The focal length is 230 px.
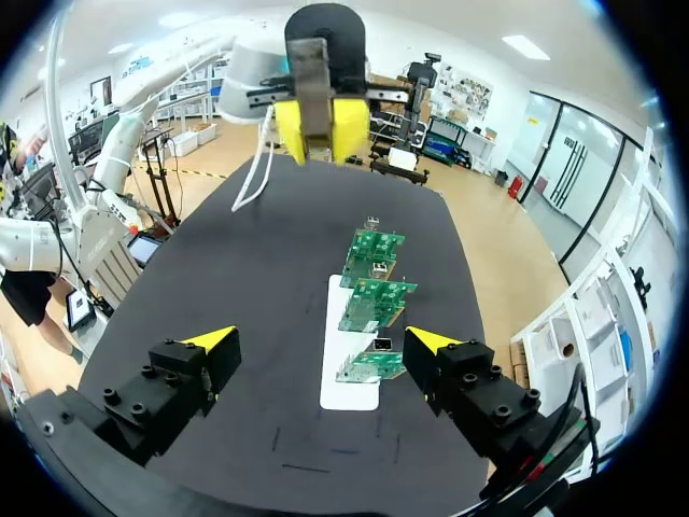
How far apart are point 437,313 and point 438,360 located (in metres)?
0.36

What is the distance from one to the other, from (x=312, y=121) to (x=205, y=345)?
0.11 meters

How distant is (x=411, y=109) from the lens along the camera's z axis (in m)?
2.05

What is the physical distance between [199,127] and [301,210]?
3363 millimetres

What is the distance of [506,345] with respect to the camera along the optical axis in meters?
1.14

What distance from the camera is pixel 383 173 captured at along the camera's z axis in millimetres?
2476

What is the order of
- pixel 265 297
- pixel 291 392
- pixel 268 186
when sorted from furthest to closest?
pixel 268 186
pixel 265 297
pixel 291 392

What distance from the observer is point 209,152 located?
2496mm

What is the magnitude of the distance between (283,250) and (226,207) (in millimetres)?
201

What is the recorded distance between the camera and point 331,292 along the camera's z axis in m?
0.38

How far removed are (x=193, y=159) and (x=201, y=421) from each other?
2.98 meters

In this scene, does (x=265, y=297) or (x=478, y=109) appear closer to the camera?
(x=265, y=297)

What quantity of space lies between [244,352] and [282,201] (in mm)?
372

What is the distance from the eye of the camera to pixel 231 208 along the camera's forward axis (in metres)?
0.50

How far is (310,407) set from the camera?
0.25 meters

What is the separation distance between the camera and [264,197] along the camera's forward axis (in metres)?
0.55

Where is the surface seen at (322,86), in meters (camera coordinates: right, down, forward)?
(-0.003, -0.070, 0.078)

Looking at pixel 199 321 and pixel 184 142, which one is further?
pixel 184 142

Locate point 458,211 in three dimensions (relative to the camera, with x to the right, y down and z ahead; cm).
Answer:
(145.8, -44.3, 226.4)

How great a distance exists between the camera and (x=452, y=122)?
3.30 metres

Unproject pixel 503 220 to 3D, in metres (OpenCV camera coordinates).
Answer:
(2.352, -0.412, 2.404)

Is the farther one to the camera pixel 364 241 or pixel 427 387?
pixel 364 241

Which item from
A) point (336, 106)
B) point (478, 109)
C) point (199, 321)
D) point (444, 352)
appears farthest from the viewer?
point (478, 109)
